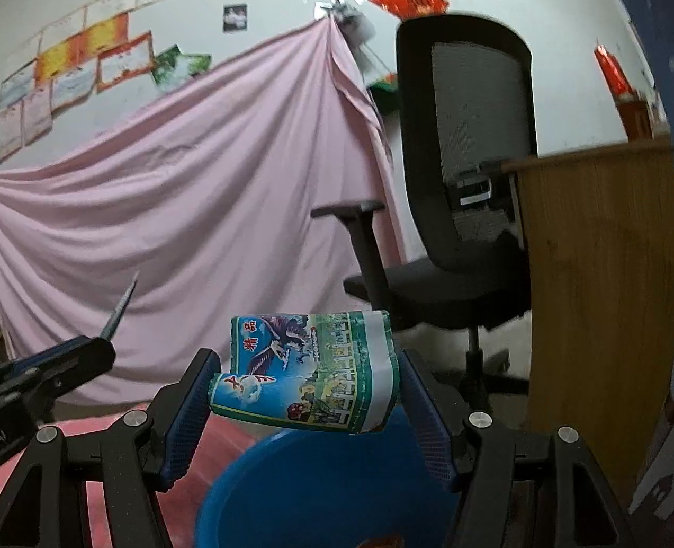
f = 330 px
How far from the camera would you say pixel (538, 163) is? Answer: 0.387 metres
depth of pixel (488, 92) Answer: 0.505 metres
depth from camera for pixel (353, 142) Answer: 1.086 metres
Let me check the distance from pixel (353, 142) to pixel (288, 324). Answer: 1.089 metres
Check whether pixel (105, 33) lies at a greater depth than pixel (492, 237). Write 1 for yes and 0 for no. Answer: 1
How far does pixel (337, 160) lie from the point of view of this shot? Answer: 1.083 metres
